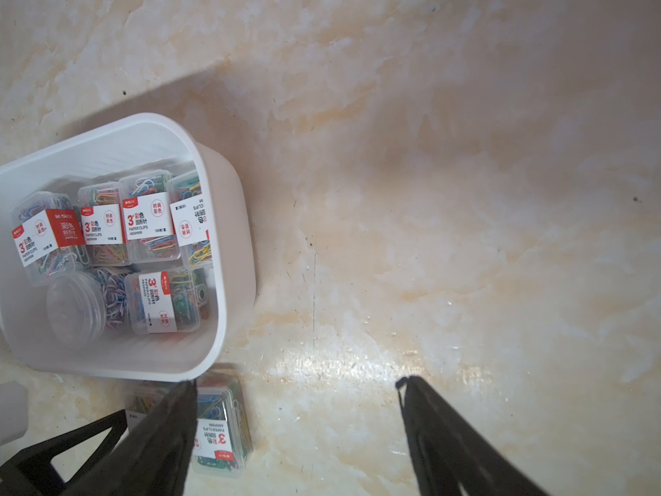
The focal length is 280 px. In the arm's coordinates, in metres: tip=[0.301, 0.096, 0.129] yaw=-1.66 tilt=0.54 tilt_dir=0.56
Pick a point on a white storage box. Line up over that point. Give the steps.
White storage box: at (113, 150)
Going straight down, the gripper lands at: (352, 310)
Gap right in the image ≈ -0.170 m
Gap up in the image ≈ 0.110 m
Image right, in the arm's axes = (cos(yaw), sin(yaw)) = (cos(-1.66), sin(-1.66)) = (-0.089, -0.996)
Image up, in the arm's axes = (-sin(yaw), cos(yaw)) = (0.996, -0.089)
Move = gap right × image right + gap up × image up = -0.170 × (-0.089, -0.996) + 0.110 × (0.996, -0.089) = (0.125, 0.160) m
New position = tip + move = (0.301, 0.096) + (0.125, 0.160) = (0.426, 0.256) m
Length of the move = √(0.125² + 0.160²) = 0.203 m
Already lined up (within 0.02 m)? 0.203 ≥ 0.02, so no
